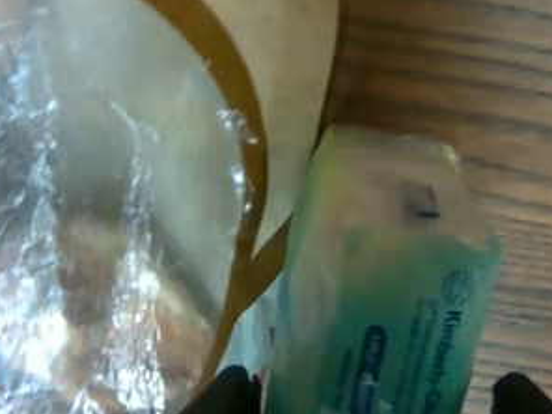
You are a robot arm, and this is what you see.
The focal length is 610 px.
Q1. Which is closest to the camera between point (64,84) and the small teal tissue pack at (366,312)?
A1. the small teal tissue pack at (366,312)

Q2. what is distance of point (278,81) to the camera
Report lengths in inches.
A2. 4.3 inches

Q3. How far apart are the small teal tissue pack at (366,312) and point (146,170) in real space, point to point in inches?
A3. 2.1 inches

